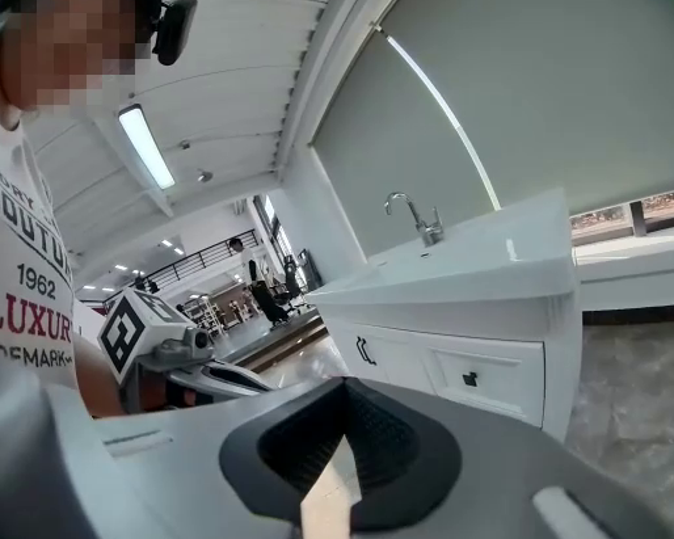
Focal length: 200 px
Where along the depth axis is the spot at [331, 273], counting from the camera? I need it in m.
Answer:
3.52
Where along the depth axis is the spot at [408, 135], counting from the camera? I need it in m.
Answer:
1.46
Where along the depth axis is the spot at [404, 286], counting from the camera? I need it in m.
Answer:
0.38
Where along the depth axis is the spot at [359, 207], counting from the camera? I need it in m.
Answer:
2.41
